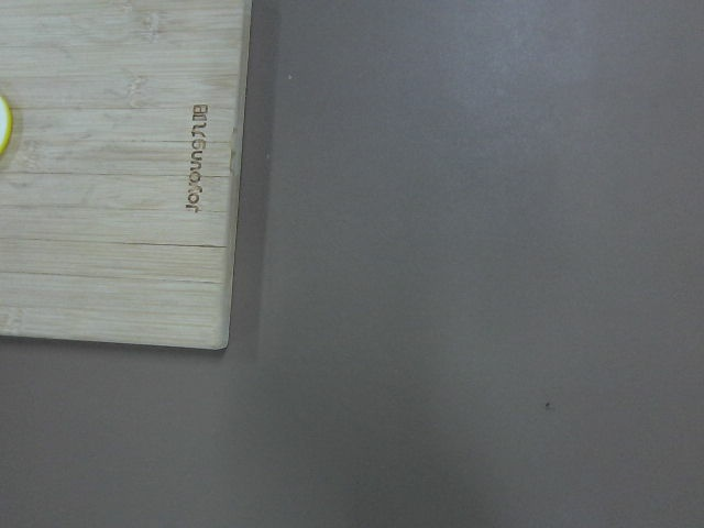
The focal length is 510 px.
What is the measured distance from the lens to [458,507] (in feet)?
0.99

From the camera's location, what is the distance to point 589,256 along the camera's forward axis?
304 mm

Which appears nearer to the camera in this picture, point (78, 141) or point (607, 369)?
point (607, 369)

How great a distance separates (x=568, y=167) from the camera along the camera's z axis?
31.0 cm

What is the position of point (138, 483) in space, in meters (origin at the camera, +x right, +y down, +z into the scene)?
(-0.141, 0.145, 0.332)

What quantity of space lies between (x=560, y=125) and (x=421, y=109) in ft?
0.28

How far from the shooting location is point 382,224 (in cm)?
32.4

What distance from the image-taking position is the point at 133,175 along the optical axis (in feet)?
1.09

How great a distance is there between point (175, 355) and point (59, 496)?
124 mm

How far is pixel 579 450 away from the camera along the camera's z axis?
0.971 ft

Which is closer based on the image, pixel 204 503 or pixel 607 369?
pixel 607 369

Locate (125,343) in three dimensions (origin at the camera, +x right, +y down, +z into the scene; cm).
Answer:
(-15.2, 5.5, 34.1)

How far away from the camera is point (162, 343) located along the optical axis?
32.1 cm

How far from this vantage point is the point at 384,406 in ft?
1.03

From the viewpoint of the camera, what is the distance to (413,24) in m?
0.33

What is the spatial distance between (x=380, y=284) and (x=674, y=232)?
0.18m

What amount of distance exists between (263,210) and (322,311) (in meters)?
0.08

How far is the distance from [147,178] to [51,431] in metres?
0.18

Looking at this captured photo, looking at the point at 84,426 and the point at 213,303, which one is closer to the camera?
the point at 213,303

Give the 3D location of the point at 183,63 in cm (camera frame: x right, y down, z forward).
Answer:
(-11.2, -13.1, 33.4)

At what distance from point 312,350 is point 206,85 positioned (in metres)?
0.18

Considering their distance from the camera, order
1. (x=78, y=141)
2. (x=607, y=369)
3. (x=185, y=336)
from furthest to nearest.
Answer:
(x=78, y=141), (x=185, y=336), (x=607, y=369)

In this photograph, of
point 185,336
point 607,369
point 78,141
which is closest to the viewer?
point 607,369
